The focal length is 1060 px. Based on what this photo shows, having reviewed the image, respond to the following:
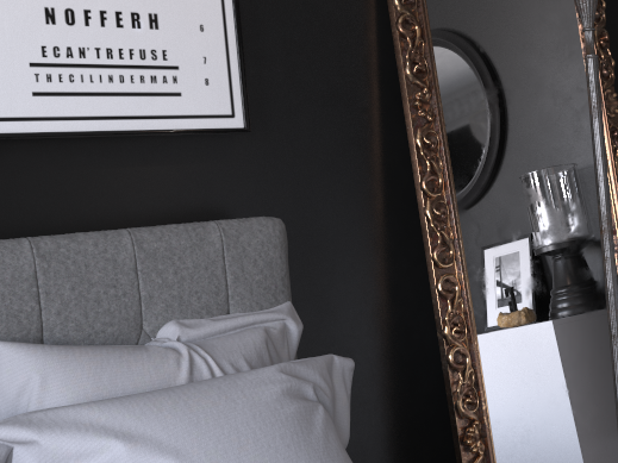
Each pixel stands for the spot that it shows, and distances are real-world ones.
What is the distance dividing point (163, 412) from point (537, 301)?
1.65 meters

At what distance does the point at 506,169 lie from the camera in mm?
3260

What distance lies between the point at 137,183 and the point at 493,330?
1.17 metres

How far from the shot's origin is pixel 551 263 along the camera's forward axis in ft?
10.9

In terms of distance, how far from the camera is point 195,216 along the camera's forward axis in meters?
2.72

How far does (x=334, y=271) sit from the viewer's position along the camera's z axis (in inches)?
117

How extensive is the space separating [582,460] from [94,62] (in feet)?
6.33

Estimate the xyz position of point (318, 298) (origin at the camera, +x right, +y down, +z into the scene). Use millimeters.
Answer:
(28, 184, 2932)

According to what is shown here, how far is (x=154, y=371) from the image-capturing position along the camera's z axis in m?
2.22

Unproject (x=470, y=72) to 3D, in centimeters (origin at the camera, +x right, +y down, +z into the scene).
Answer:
(50, -49, 322)

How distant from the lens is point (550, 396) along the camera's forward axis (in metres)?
3.24

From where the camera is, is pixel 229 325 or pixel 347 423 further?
pixel 229 325

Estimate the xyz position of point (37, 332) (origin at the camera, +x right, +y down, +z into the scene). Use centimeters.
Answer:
(-57, 21, 229)

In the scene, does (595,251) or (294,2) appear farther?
(595,251)

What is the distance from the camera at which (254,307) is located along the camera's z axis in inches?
103

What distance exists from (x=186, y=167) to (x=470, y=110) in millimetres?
967

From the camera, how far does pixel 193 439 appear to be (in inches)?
74.8

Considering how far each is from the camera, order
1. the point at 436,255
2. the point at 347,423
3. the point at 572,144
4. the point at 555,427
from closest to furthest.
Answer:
the point at 347,423 → the point at 436,255 → the point at 555,427 → the point at 572,144

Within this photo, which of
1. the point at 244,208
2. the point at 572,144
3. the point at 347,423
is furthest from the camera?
the point at 572,144

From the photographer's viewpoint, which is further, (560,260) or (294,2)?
(560,260)

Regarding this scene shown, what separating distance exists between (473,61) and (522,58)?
23cm

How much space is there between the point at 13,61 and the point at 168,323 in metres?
0.67

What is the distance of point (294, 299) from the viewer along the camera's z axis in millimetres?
2885
